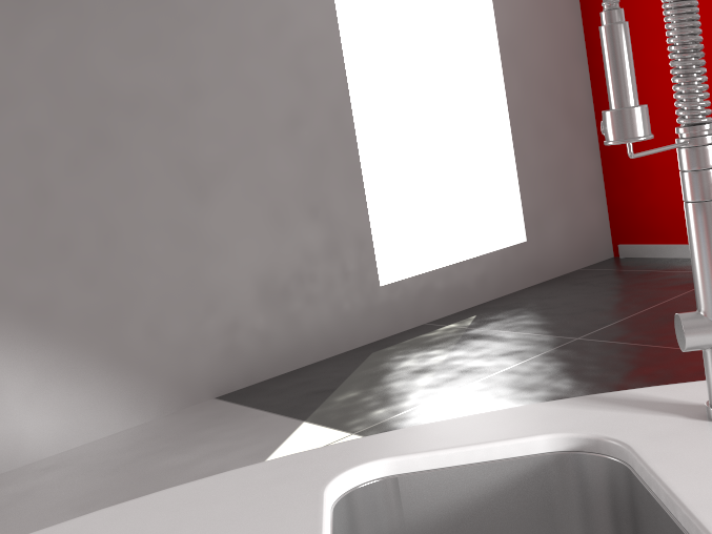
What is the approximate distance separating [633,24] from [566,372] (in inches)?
120

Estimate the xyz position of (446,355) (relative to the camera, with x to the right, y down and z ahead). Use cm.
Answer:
(46, 45, 484)

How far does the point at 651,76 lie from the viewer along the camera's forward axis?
6.25 meters

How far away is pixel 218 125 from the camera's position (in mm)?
4691

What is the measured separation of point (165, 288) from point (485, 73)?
2781mm

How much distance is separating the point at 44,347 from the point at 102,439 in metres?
0.52

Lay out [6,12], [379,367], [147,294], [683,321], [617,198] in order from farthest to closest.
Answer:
[617,198] → [379,367] → [147,294] → [6,12] → [683,321]

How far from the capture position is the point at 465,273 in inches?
230

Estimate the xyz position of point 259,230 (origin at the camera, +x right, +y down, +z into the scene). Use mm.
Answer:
(-507, -190, 4865)

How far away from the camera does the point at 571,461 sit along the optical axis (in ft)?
3.42

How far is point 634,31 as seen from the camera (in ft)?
20.6

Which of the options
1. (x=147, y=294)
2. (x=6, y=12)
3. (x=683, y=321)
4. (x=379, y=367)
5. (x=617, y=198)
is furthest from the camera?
(x=617, y=198)

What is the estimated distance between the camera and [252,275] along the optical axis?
4.85 metres

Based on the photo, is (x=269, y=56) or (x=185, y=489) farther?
(x=269, y=56)

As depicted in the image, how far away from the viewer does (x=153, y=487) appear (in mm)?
3595

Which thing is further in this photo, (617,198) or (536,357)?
(617,198)

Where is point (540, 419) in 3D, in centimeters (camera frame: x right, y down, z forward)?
(21, 18, 110)

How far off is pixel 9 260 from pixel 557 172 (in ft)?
12.4

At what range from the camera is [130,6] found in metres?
4.37

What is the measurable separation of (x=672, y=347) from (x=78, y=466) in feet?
8.90

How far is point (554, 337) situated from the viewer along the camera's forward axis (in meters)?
4.86

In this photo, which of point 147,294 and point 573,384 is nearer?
point 573,384

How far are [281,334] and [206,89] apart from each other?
134cm
